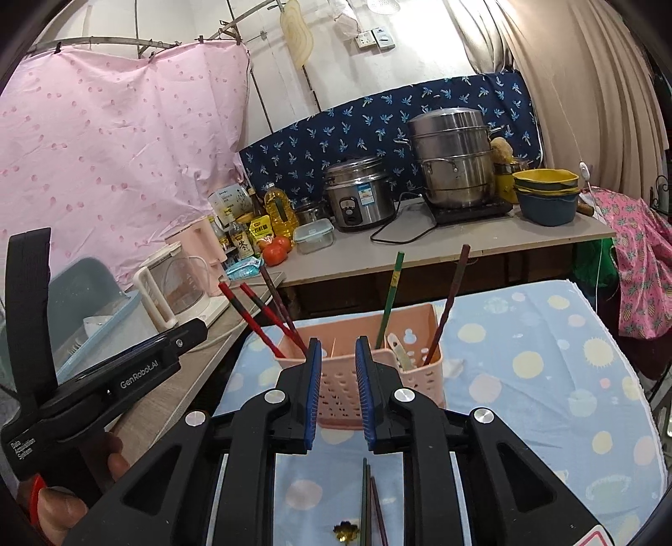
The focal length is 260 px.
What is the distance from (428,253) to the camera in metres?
0.66

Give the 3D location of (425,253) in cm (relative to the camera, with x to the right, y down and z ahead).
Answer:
(23.4, -7.8, 66.6)

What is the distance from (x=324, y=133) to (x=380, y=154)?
0.28 meters

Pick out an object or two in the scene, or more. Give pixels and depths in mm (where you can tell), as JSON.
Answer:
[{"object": "pink slotted utensil basket", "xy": [417, 373], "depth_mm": 259}, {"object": "green chopstick", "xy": [391, 294], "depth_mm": 286}, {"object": "white utensil", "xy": [398, 355]}, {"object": "dark brown chopstick", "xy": [450, 303], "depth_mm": 265}]

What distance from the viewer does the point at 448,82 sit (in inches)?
31.38

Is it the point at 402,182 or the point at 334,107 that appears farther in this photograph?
the point at 402,182

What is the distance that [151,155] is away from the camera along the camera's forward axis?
698mm

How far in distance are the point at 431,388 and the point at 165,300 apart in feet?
2.06

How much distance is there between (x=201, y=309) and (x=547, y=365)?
0.76 meters

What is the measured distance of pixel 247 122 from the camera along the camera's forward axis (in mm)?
1181

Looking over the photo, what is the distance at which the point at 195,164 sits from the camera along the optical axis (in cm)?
94.1

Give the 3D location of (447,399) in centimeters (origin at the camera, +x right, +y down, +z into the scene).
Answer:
(15.2, 16.2, 31.1)

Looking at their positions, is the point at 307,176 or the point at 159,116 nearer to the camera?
the point at 159,116

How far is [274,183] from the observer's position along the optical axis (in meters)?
1.27

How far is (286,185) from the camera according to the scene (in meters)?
1.26

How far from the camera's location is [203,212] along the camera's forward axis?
3.276ft

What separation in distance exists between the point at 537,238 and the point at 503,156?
0.38 metres
